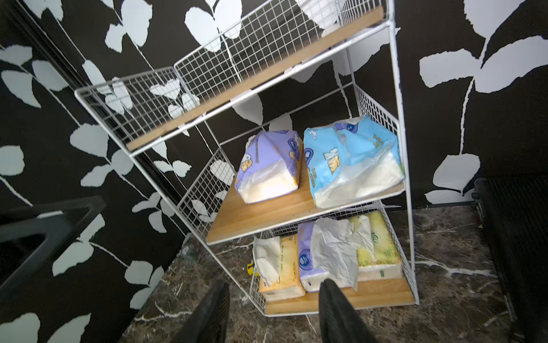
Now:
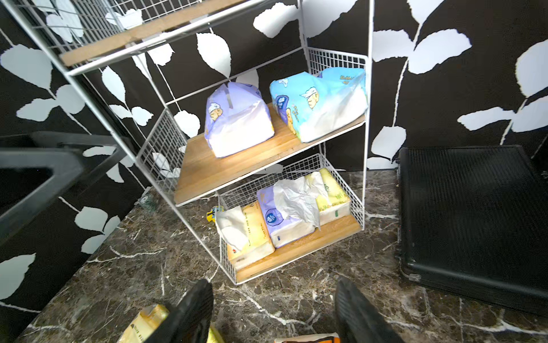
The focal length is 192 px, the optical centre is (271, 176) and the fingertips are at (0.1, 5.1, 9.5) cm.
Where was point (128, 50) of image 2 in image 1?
[179, 130]
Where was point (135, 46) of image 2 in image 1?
[185, 126]
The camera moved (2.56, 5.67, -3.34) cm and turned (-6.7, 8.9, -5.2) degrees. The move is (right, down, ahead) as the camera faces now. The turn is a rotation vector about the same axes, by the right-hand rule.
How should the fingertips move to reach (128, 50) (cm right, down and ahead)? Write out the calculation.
In image 1: (179, 130)
Lens distortion: small, but non-square pixels can throw off triangulation
Depth ≈ 19.0 cm
Right of the camera ≈ -14.2 cm
Down from the camera ≈ -11.7 cm
Offset = (right, down, depth) - fingertips = (-14.2, -11.7, 19.0) - (0.1, 5.1, 9.5) = (-14.3, -16.8, 9.5) cm
Between the fingers? no
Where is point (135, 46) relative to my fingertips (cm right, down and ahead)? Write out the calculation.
In image 1: (185, 126)
Lens distortion: small, but non-square pixels can throw off triangulation
Depth ≈ 19.0 cm
Right of the camera ≈ -13.5 cm
Down from the camera ≈ -12.0 cm
Offset = (right, down, depth) - fingertips = (-13.5, -12.0, 19.0) - (0.1, 5.1, 9.5) = (-13.6, -17.1, 9.5) cm
Between the fingers? no
